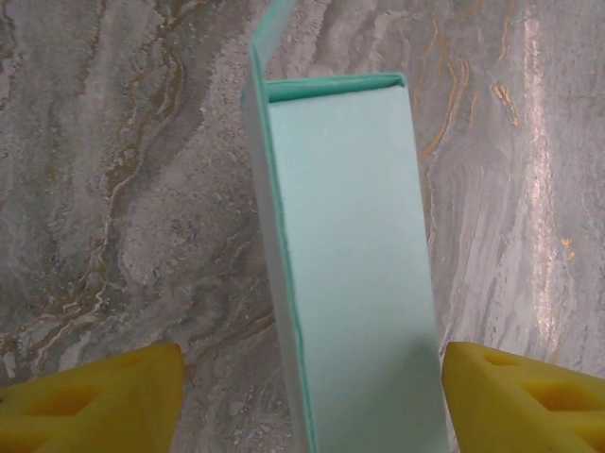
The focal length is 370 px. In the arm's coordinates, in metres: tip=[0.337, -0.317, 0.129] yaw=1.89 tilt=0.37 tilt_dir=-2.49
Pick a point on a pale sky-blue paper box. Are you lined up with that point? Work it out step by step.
Pale sky-blue paper box: pixel (349, 263)
Going straight down, the gripper lands at: (312, 366)
Gap right in the picture ≈ 0.009 m
Gap up in the picture ≈ 0.025 m
Picture right, in the arm's axes = (cos(yaw), sin(yaw)) = (cos(1.89), sin(1.89)) = (-0.314, 0.949)
Picture up, in the arm's axes = (-sin(yaw), cos(yaw)) = (-0.949, -0.314)
Move = gap right * picture right + gap up * picture up = 0.009 * (-0.314, 0.949) + 0.025 * (-0.949, -0.314) = (-0.027, 0.001) m
Target = tip + move = (0.337, -0.317) + (-0.027, 0.001) = (0.310, -0.316) m
Distance to move = sqrt((-0.027)^2 + 0.001^2) = 0.027 m
Lined up (within 0.02 m)? 0.027 >= 0.02, so no
